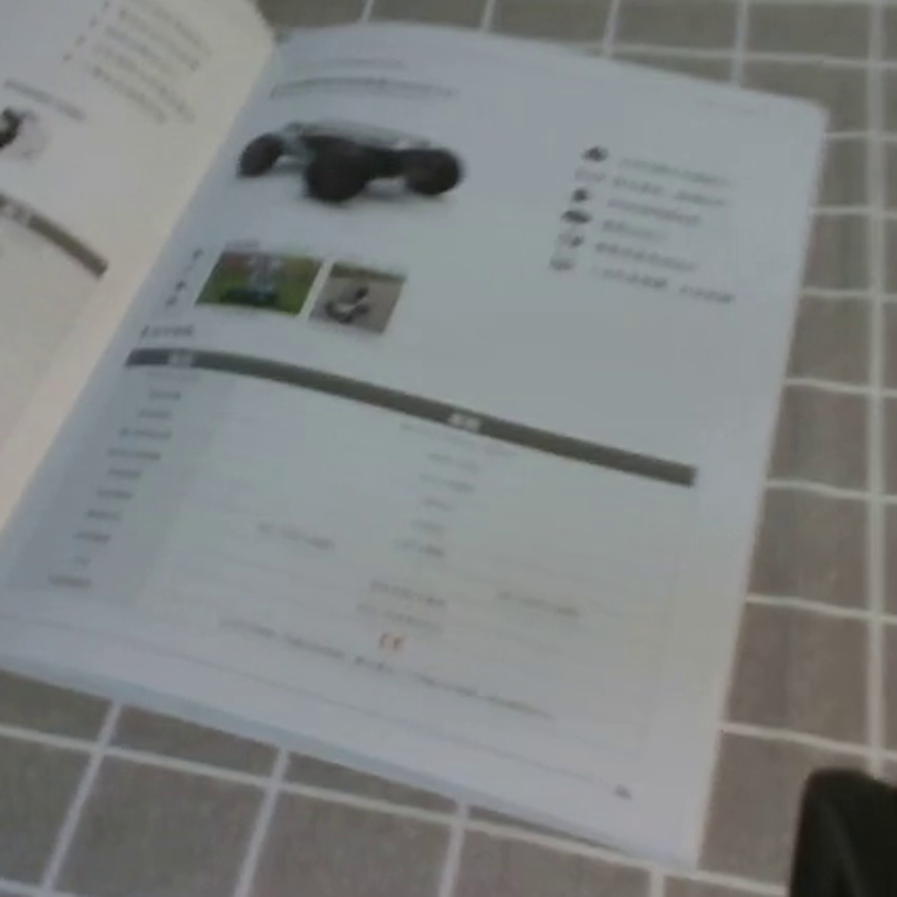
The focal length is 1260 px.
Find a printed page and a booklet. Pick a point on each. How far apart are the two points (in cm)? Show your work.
Printed page: pixel (400, 496), depth ≈ 36.3 cm
Booklet: pixel (302, 389), depth ≈ 38.5 cm
Offset in the image plane ≈ 4.4 cm
Depth offset = 38.5 - 36.3 = 2.2 cm
Straight-line distance = √(offset in the image plane² + depth offset²) = √(4.4² + 2.2²) = 4.9 cm
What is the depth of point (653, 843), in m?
0.309
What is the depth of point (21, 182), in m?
0.418
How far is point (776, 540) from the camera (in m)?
0.353
